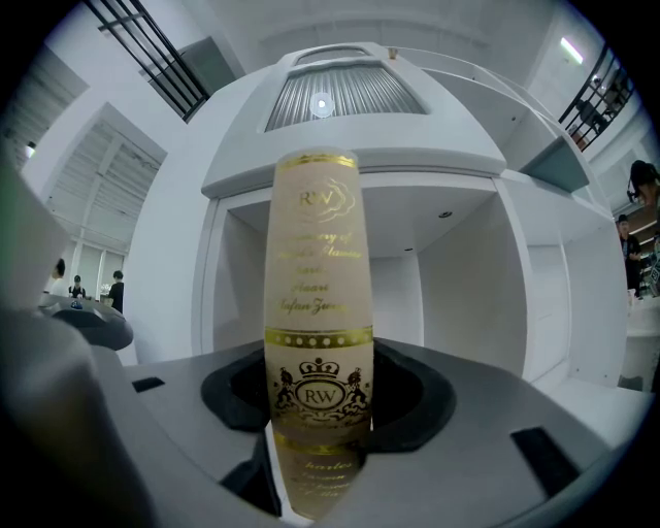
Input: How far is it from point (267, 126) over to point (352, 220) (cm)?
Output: roughly 16.2 cm
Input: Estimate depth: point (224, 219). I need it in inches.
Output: It's roughly 5.0 in from the lens.
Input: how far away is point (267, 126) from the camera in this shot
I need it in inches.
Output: It's about 5.1 in away.
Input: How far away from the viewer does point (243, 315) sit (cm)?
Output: Maybe 14.1 cm.
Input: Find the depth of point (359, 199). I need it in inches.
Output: The depth is 2.9 in.
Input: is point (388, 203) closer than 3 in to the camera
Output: no
